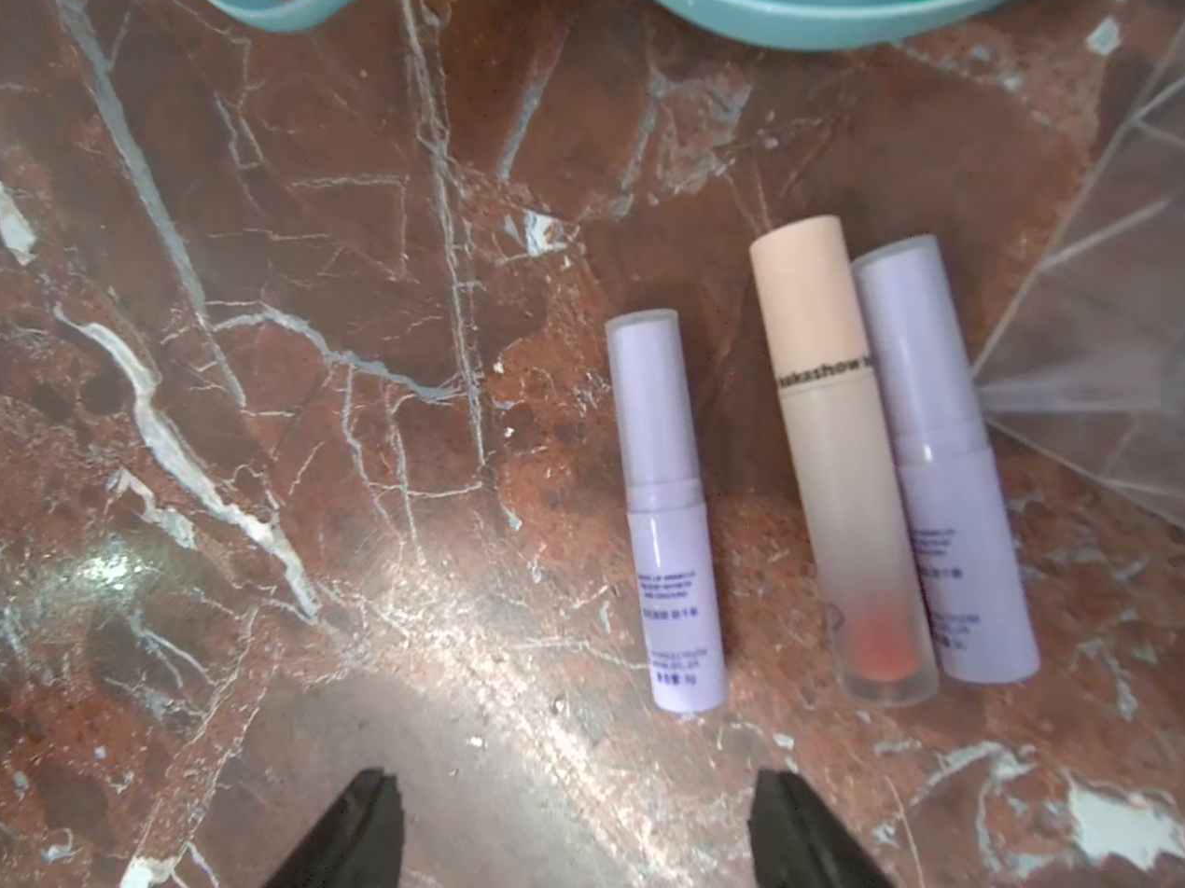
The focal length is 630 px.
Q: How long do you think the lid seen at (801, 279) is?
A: 2.7 cm
